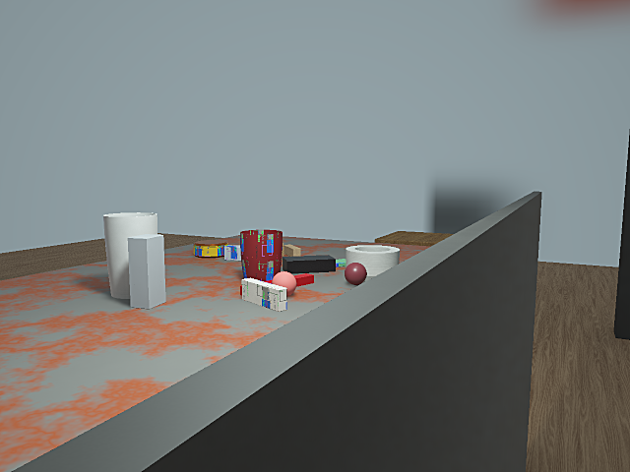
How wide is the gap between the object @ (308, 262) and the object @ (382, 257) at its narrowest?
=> 2.4 centimetres.
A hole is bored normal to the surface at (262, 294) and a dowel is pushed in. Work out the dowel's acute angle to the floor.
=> 0 deg.
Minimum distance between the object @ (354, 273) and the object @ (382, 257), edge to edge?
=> 6.5 centimetres.
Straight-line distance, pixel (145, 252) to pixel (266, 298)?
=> 19.9 centimetres.
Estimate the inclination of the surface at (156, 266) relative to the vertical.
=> 0 deg.
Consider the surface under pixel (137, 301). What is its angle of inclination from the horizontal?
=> 90 deg.
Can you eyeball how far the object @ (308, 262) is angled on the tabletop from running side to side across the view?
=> 14 deg.
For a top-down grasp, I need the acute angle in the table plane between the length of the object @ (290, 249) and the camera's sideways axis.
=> 68 deg.
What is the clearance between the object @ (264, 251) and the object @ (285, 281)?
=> 7.2 centimetres.
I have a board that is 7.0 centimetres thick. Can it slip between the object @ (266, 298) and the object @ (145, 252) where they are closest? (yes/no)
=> Yes.
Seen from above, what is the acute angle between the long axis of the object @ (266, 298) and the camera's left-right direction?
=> 48 deg.
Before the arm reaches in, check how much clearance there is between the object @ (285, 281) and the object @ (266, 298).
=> 2.9 centimetres.
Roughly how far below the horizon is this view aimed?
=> 7 deg.
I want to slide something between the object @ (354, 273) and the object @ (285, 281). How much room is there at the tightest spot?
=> 11.6 centimetres.
